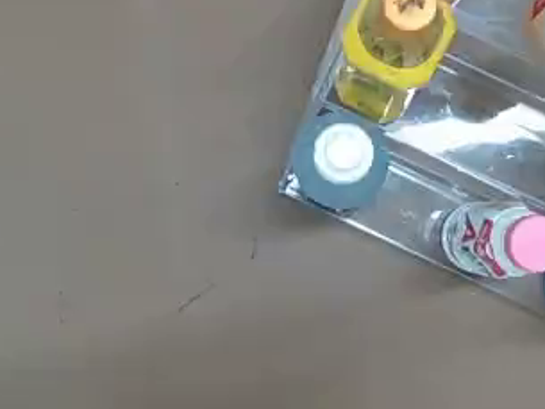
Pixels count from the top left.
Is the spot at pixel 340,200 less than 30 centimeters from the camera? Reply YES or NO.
NO

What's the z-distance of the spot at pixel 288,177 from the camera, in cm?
67.0 centimeters

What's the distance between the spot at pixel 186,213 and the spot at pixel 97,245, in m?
0.092 meters

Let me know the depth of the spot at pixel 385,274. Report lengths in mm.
662 millimeters

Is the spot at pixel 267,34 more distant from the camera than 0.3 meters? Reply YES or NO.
YES

